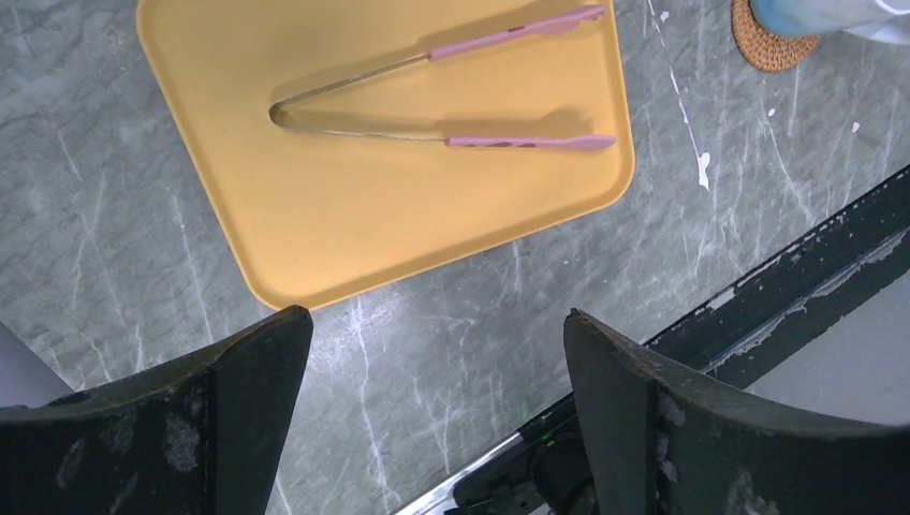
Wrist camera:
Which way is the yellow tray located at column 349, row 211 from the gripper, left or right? It's left for the yellow tray located at column 349, row 211.
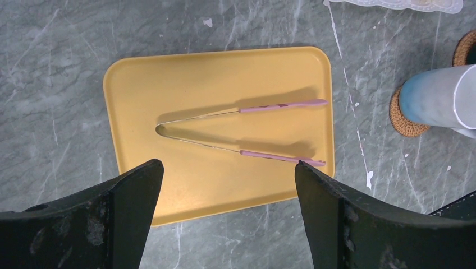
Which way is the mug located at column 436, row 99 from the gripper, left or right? It's right for the mug located at column 436, row 99.
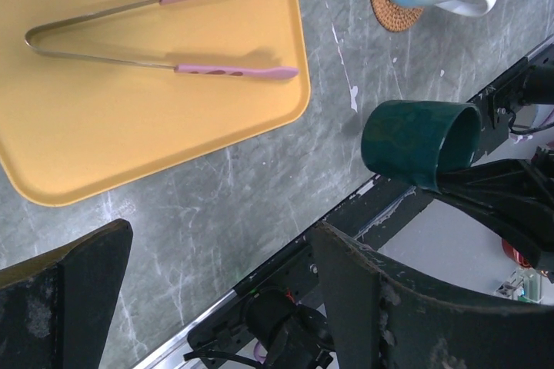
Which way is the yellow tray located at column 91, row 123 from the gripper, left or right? It's left for the yellow tray located at column 91, row 123.
